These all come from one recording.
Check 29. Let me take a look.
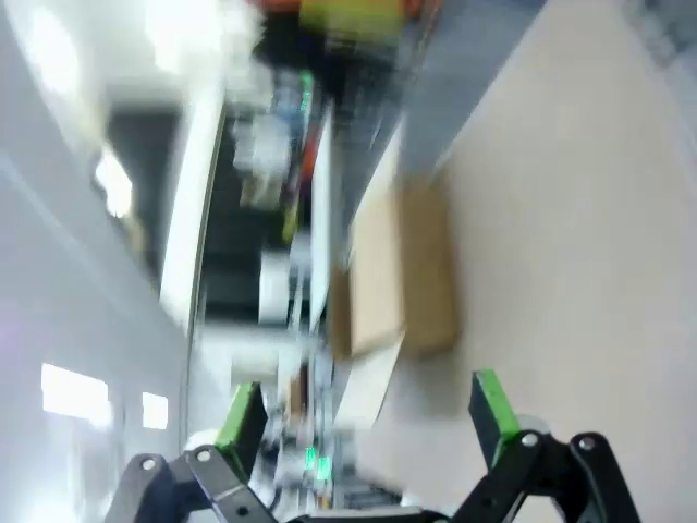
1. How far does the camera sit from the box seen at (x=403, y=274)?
Roughly 609 mm.
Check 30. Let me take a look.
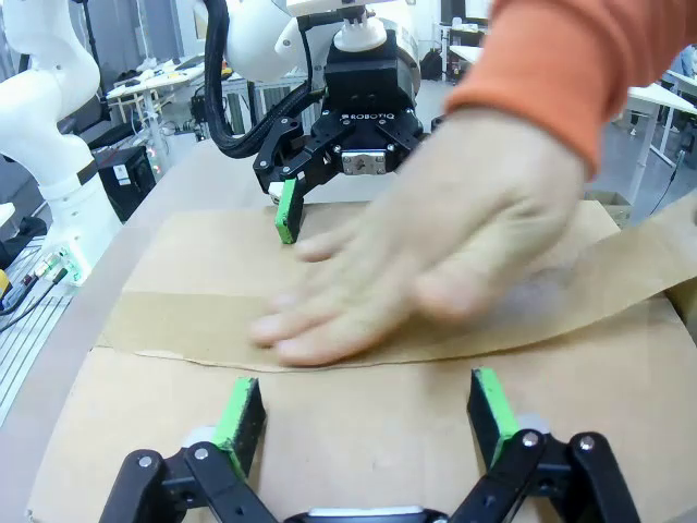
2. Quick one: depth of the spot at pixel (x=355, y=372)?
Roughly 174 mm.
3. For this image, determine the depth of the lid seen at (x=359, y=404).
Roughly 146 mm.
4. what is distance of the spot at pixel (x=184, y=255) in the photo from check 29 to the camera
Roughly 4293 mm.
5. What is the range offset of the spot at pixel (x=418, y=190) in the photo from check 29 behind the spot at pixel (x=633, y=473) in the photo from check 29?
Roughly 426 mm.
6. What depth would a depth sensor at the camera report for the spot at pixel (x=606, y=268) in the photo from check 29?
Roughly 307 mm.
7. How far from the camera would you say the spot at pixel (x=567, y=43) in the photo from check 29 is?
Roughly 338 mm.
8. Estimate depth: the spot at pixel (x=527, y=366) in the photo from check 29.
Roughly 407 mm.
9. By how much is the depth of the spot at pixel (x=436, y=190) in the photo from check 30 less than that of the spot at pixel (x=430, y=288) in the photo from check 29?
457 mm.
